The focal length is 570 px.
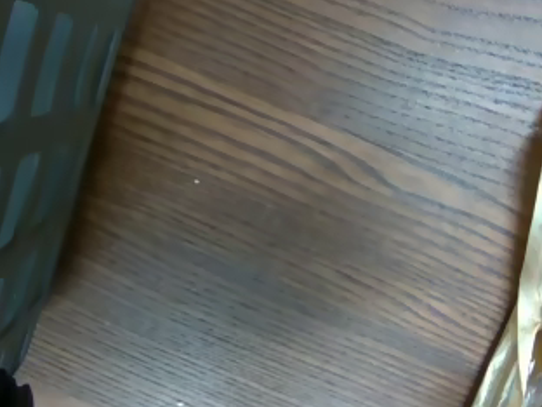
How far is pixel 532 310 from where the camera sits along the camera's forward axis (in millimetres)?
232

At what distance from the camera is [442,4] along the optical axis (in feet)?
0.73

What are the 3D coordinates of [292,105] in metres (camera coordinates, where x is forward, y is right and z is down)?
(0.235, 0.009, -0.041)

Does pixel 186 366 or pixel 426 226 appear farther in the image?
pixel 186 366

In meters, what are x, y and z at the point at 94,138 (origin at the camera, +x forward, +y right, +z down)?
(0.244, -0.075, -0.028)

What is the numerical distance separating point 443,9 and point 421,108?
4.0 centimetres

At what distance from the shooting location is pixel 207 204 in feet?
0.81

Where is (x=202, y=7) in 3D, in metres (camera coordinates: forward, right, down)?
(0.231, -0.028, -0.080)

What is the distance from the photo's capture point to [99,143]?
0.24m

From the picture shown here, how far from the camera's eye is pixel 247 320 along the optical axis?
25.4 centimetres

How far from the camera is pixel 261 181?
242 millimetres

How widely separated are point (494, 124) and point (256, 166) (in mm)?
100

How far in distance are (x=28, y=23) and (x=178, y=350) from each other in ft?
0.54

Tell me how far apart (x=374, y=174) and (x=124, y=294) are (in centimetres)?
12.3

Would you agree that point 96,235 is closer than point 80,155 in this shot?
No

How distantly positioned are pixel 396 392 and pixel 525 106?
13.7 centimetres

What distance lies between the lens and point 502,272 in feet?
0.79

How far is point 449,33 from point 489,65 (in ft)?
0.07

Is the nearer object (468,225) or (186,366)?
(468,225)

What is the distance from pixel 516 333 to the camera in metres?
0.24

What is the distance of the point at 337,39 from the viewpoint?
0.749 ft
